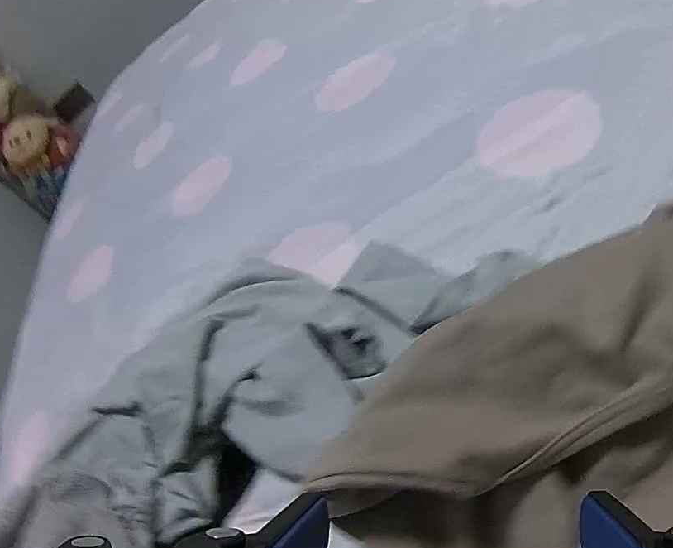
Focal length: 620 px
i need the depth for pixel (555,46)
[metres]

Looking through the camera, pixel (555,46) is about 0.327 meters away.

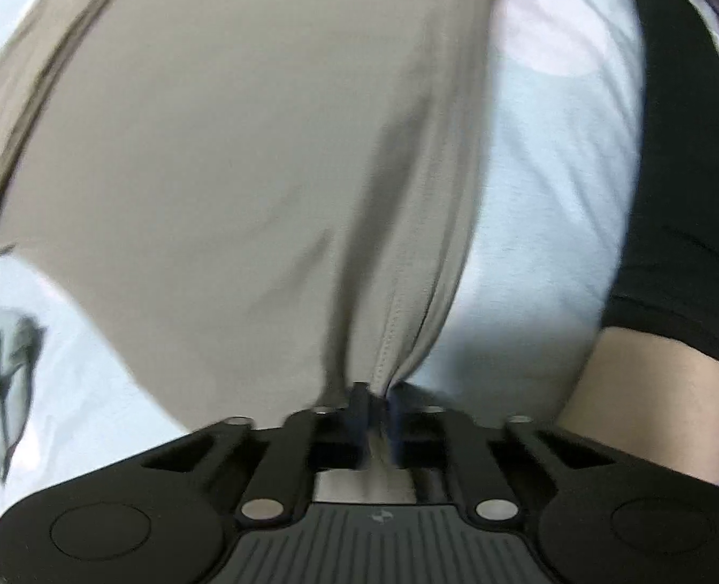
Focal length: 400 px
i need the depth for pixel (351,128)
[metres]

Looking through the camera, pixel (351,128) is about 0.135 meters away.

